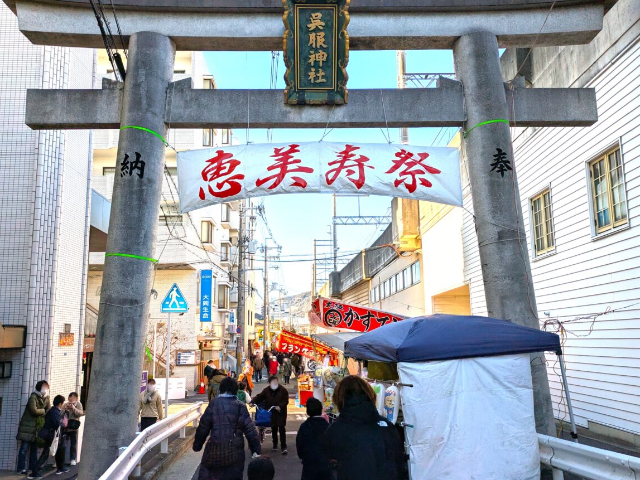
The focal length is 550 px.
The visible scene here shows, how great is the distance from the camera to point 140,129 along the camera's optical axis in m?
8.66

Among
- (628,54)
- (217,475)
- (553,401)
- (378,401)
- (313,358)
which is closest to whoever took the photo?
(217,475)

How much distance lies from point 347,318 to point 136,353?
7.23 meters

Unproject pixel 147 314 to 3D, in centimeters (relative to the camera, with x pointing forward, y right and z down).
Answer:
(837, -266, 114)

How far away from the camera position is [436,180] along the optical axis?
9072 mm

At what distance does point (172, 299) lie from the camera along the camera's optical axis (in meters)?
13.3

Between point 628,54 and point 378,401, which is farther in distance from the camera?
point 628,54

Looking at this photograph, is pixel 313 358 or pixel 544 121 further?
pixel 313 358

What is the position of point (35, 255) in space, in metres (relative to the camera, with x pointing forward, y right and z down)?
(11.56, -6.03, 0.32)

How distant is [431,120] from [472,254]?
1028 cm

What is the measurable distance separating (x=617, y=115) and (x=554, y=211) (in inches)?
126

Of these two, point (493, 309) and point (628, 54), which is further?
point (628, 54)

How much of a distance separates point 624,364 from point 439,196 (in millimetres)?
5273

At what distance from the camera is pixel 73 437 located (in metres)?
10.9

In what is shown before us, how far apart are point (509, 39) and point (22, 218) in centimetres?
1028

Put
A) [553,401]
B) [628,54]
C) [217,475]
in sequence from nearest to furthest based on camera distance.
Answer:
1. [217,475]
2. [628,54]
3. [553,401]

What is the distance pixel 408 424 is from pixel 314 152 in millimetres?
4719

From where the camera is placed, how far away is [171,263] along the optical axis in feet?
94.6

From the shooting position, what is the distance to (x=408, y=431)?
619 centimetres

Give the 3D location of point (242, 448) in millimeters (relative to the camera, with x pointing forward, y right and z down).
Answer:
(6525, -923, 2502)

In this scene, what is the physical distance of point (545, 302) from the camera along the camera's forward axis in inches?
556

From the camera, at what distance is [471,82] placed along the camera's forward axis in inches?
359

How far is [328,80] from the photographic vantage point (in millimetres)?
9187
